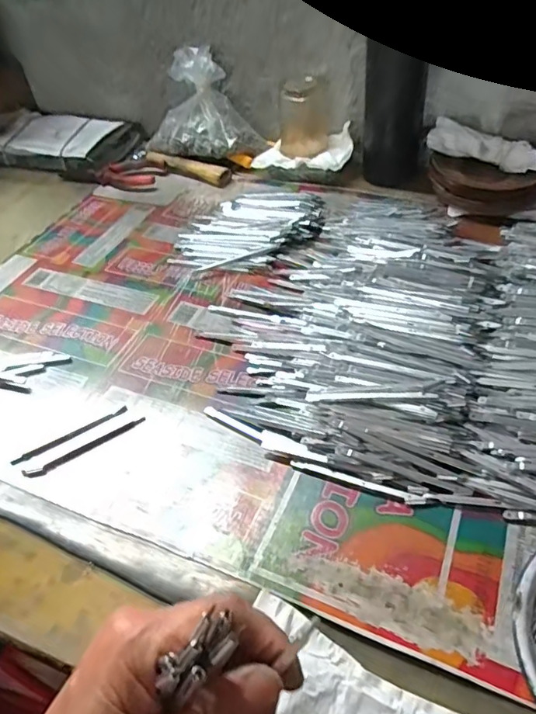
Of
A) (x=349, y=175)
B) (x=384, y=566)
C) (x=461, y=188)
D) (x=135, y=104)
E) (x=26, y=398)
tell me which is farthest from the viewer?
(x=135, y=104)

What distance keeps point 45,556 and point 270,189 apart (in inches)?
18.31

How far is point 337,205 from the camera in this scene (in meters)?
0.60

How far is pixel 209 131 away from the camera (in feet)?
2.14

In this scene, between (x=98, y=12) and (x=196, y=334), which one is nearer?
(x=196, y=334)

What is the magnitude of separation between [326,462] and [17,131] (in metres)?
0.68

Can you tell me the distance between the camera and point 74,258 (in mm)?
565

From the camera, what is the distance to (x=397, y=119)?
1.902 ft

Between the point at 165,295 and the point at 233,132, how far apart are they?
26.9cm

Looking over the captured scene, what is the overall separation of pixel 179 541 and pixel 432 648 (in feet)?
0.51

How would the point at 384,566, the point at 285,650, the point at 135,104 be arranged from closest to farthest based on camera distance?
the point at 285,650
the point at 384,566
the point at 135,104

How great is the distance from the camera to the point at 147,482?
0.36m

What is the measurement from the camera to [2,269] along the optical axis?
567 millimetres

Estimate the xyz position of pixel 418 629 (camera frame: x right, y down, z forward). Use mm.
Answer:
(81, 148, 282)

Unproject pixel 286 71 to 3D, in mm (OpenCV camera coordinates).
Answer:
(22, -349, 639)

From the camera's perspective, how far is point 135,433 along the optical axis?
39.9 cm

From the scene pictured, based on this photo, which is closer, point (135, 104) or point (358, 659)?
point (358, 659)

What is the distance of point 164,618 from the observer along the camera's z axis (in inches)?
8.13

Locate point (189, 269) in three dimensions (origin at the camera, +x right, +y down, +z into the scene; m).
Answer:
(-0.080, -0.089, 0.533)

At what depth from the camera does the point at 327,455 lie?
35.6cm

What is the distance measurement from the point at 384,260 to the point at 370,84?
0.23 m

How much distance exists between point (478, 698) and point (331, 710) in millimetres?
75

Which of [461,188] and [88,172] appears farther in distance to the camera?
[88,172]
